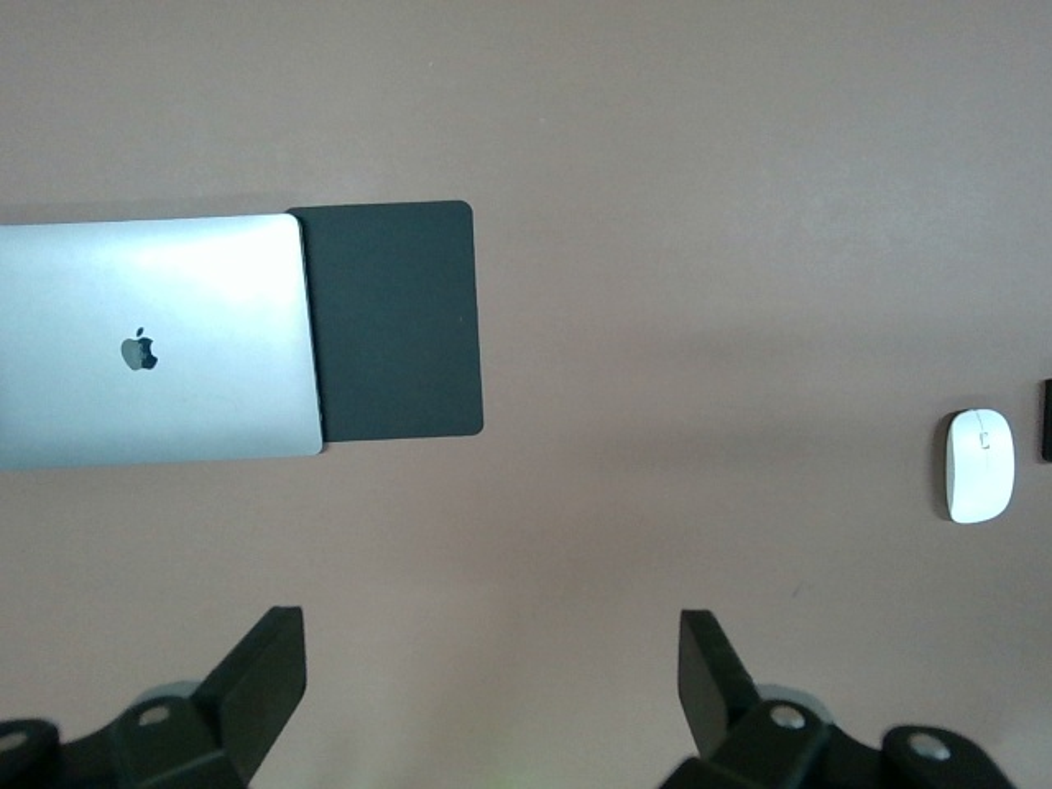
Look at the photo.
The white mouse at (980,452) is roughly 6.1 cm across.
